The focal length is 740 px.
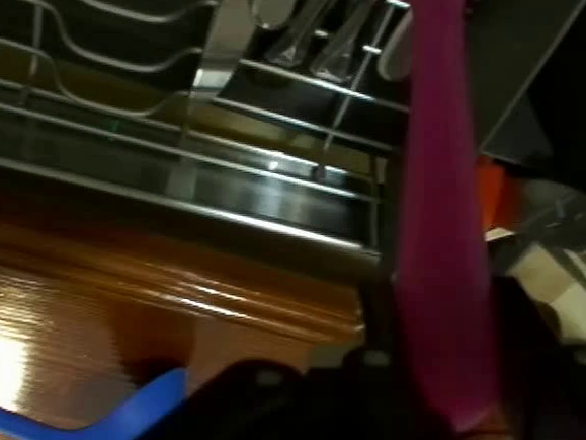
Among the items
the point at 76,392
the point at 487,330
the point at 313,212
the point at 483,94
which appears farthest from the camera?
the point at 76,392

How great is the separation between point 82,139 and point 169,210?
0.062 meters

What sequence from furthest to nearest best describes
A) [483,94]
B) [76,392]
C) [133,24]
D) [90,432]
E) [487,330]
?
[76,392] > [90,432] > [133,24] > [483,94] > [487,330]

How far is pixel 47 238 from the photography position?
0.391 metres

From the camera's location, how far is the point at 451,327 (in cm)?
15.3

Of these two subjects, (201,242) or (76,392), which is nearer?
(201,242)

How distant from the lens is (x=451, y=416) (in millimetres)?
147

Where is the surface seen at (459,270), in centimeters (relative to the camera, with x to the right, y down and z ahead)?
(3.5, 1.1, 15.7)

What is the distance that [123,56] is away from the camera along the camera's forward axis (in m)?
0.401

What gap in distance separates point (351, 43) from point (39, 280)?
20.9 centimetres

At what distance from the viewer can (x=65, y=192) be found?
1.326 ft

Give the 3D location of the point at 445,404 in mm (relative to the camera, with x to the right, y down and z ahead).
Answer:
(31, 37, 148)

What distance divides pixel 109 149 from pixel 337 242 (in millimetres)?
138

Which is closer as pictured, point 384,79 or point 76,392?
point 384,79

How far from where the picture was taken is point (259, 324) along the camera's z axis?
423 mm

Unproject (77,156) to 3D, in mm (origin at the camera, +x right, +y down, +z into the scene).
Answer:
(-118, -34, 408)

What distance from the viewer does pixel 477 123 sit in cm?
32.8

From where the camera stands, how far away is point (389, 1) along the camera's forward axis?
0.383m

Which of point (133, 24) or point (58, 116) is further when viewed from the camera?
point (58, 116)

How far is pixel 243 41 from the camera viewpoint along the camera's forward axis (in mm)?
402

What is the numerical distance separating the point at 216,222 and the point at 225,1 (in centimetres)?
12.1

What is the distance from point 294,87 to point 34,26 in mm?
145

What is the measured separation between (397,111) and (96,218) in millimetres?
183
